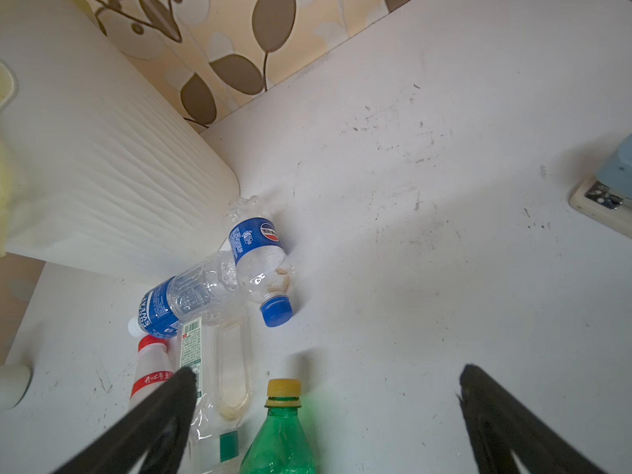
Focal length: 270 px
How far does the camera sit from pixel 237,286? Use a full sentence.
The range from the camera to pixel 237,286 is 30.9 cm.
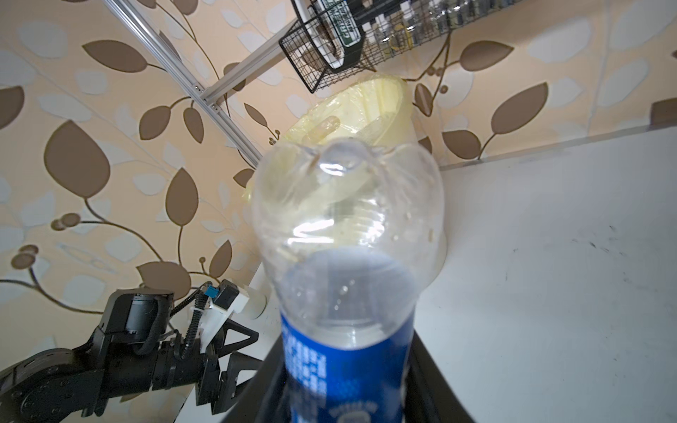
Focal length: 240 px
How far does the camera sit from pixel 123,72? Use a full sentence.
The range from the camera to pixel 123,72 is 59.3 cm.
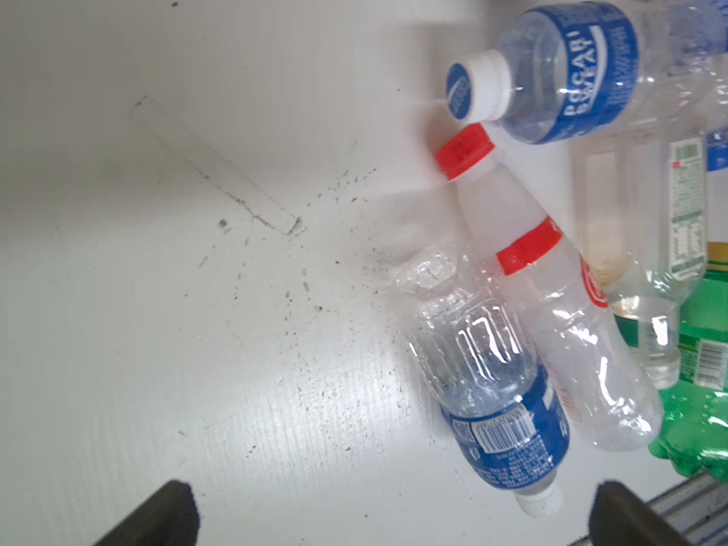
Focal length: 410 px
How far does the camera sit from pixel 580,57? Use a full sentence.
The range from the camera to pixel 580,57 is 18.0 cm.
